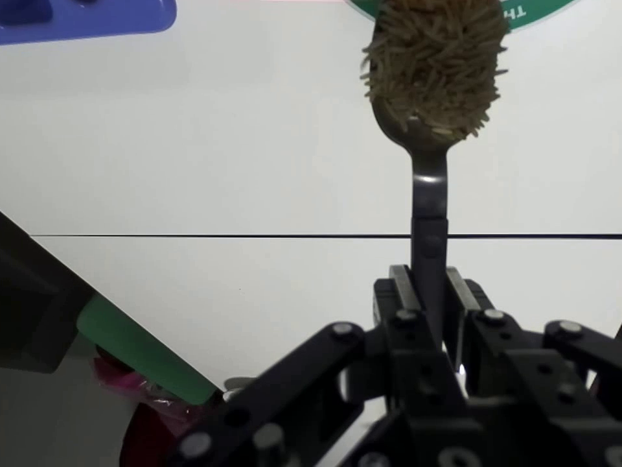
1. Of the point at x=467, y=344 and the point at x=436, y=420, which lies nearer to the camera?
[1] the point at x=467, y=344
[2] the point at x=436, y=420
[2] the point at x=436, y=420
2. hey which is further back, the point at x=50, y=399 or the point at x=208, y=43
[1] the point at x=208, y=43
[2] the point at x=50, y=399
[2] the point at x=50, y=399
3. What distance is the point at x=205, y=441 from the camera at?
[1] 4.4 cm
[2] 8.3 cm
[2] 8.3 cm
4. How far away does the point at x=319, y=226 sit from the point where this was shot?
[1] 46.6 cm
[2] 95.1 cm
[1] 46.6 cm
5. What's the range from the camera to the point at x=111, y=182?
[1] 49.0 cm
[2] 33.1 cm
[1] 49.0 cm
